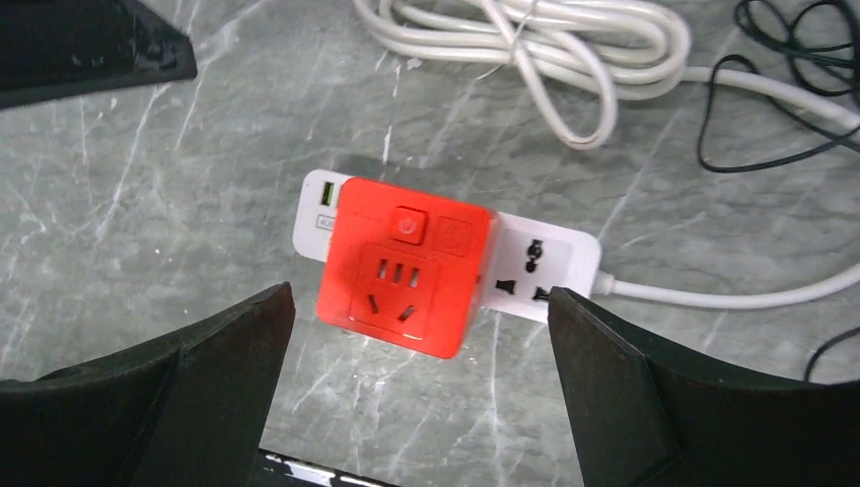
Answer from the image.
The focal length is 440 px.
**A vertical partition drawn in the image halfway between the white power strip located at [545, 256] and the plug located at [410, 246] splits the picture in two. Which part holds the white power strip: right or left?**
Right

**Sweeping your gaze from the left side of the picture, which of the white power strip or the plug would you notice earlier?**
The plug

